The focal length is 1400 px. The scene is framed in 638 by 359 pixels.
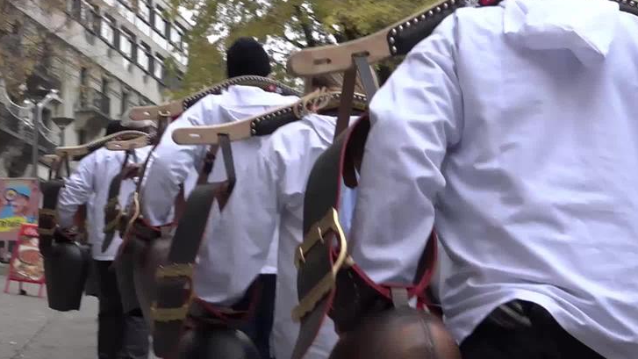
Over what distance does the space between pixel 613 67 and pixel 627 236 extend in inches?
13.2

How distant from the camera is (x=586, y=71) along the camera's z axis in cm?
260

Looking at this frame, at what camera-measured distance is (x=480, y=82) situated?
8.42 feet

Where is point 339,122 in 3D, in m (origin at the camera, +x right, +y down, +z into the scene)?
(0.05, -0.13, 3.16)

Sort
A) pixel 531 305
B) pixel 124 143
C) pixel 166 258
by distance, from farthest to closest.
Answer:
pixel 124 143 > pixel 166 258 > pixel 531 305

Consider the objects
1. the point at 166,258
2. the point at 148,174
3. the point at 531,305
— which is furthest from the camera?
the point at 148,174

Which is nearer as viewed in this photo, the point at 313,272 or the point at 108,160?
the point at 313,272

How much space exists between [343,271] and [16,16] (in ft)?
14.5

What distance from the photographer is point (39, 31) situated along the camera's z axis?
22.0 ft

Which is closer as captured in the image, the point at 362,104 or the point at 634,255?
the point at 634,255

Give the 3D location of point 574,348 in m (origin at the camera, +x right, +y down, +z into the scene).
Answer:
(0.44, 0.29, 2.41)

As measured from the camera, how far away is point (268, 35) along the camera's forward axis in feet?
35.9

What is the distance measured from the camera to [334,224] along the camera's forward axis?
8.33 ft

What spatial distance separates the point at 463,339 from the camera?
2469 millimetres

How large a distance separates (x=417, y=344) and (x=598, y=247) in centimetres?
40

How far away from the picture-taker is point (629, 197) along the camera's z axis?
8.29 ft

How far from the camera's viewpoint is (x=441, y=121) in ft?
8.24

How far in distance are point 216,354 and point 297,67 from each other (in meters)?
1.71

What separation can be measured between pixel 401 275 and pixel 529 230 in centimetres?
25

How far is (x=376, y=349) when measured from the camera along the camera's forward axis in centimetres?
232

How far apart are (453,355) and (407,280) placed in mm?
171

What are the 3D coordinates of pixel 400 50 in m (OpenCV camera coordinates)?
(0.17, -0.26, 2.85)

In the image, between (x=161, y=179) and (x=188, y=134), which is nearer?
(x=188, y=134)
